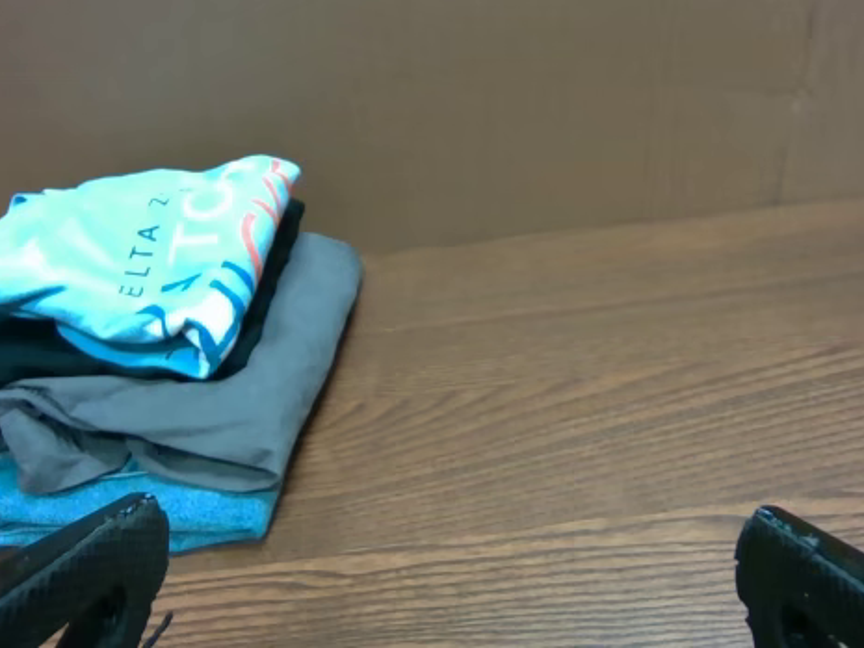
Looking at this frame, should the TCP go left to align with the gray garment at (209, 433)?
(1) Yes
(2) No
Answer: 1
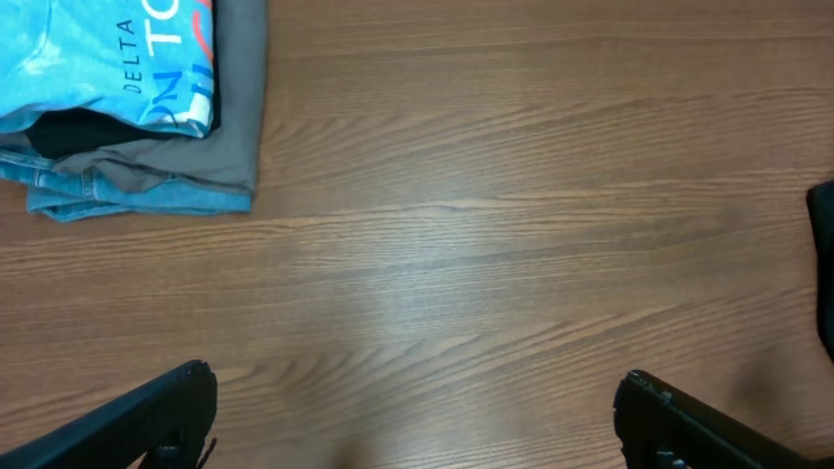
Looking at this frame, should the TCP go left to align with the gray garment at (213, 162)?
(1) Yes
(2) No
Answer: 1
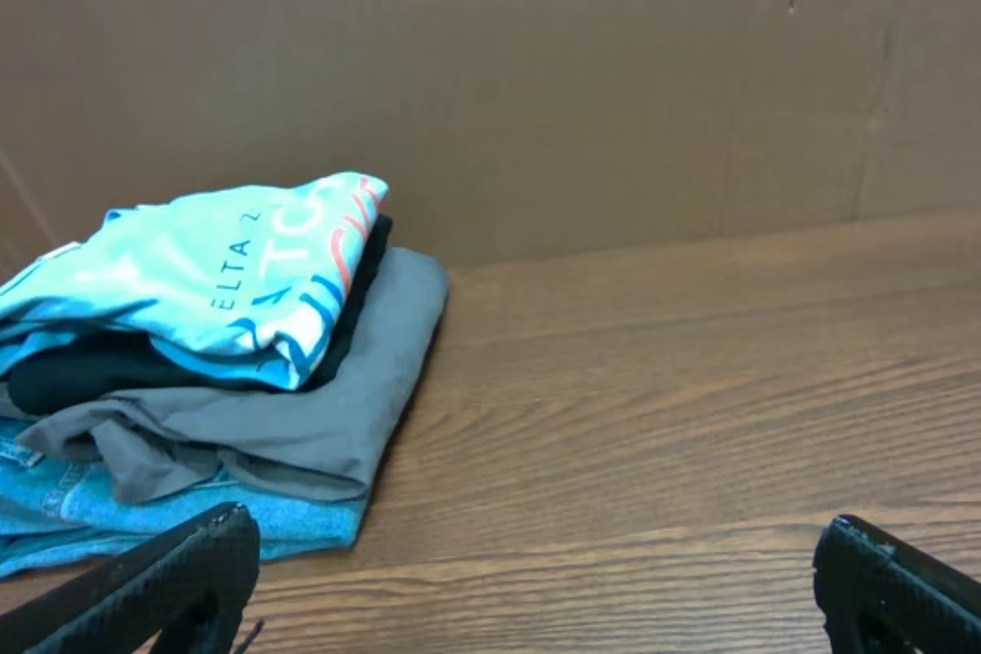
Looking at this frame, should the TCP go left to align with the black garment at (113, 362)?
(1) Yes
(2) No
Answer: 1
